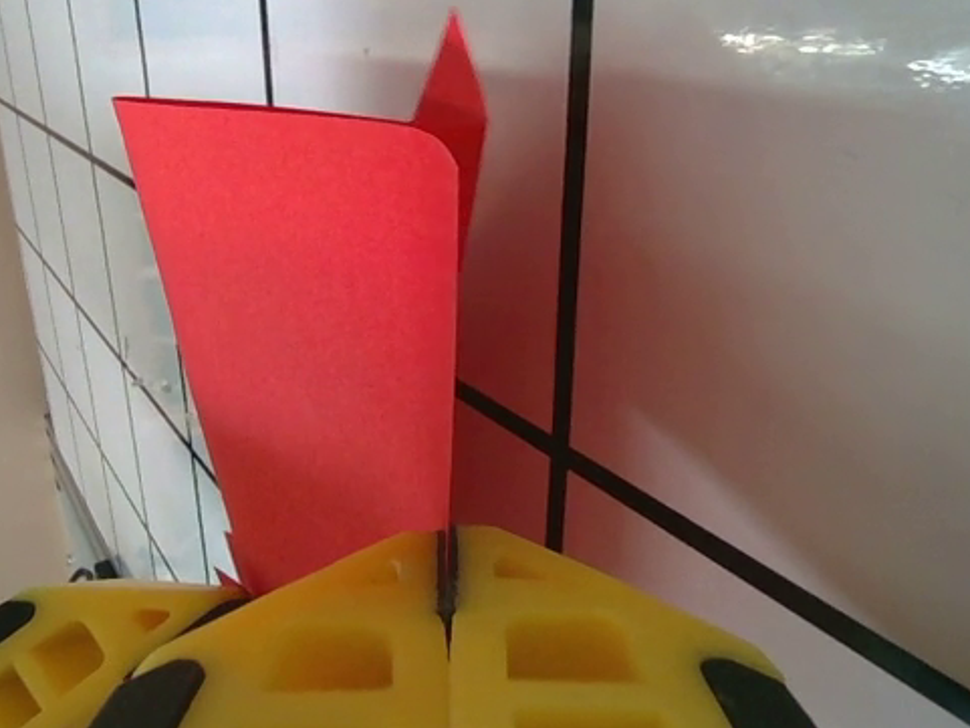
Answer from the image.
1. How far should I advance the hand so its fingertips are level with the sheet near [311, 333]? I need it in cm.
3.3 cm.
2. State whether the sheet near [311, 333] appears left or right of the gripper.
Left.
